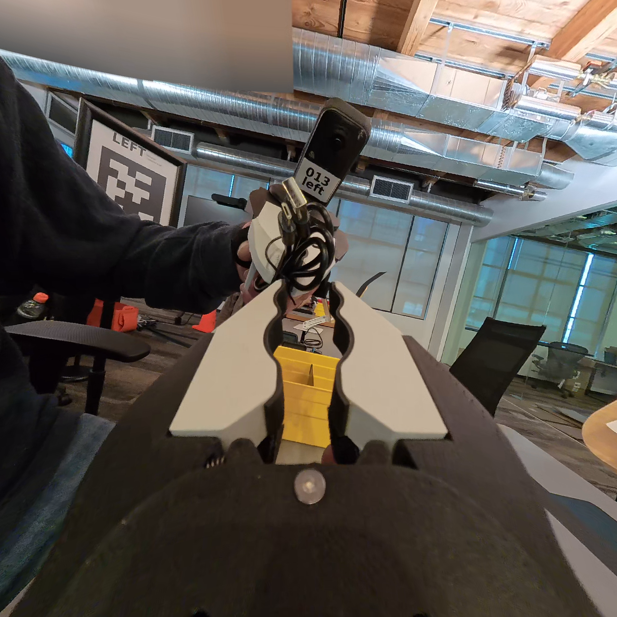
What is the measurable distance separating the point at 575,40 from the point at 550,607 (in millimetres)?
3502

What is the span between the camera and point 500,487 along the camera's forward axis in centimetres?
5.3

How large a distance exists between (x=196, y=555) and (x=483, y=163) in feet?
13.325

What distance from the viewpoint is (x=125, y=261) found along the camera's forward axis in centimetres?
33.5

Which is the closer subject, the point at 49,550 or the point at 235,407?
the point at 235,407

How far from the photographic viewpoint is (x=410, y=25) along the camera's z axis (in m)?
2.120

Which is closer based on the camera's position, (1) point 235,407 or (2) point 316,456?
(1) point 235,407

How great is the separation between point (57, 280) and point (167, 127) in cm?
546.9

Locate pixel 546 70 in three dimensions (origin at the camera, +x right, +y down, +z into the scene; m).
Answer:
(1.915, -1.915, 2.081)

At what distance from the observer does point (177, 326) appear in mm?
3552

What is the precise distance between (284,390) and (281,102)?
3557mm

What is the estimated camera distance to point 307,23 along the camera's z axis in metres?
2.579

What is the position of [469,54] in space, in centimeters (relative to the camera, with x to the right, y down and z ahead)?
(156.0, -246.2, 251.1)

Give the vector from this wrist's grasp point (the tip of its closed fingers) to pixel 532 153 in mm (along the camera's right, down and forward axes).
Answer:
(2619, -1795, 2868)

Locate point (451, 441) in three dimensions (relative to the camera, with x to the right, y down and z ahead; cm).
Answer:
(3.4, 3.2, 6.2)

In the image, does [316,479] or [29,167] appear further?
[29,167]

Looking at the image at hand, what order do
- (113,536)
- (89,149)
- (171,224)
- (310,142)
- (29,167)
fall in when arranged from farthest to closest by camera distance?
1. (171,224)
2. (89,149)
3. (29,167)
4. (310,142)
5. (113,536)

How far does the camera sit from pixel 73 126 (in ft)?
13.382

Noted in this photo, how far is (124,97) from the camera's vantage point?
10.345ft

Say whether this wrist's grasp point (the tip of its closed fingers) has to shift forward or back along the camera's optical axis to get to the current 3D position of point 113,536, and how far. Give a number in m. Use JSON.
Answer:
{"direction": "back", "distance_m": 0.109}

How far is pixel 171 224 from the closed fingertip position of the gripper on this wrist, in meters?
0.751

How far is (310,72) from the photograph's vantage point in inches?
92.72

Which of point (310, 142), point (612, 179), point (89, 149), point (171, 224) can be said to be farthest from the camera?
point (612, 179)

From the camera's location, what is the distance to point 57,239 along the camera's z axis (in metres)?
0.297

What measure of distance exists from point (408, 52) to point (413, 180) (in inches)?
98.79

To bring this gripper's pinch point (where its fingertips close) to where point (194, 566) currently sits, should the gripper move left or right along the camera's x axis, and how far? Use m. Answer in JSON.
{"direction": "left", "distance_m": 0.018}

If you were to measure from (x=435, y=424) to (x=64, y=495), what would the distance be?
37.6 cm
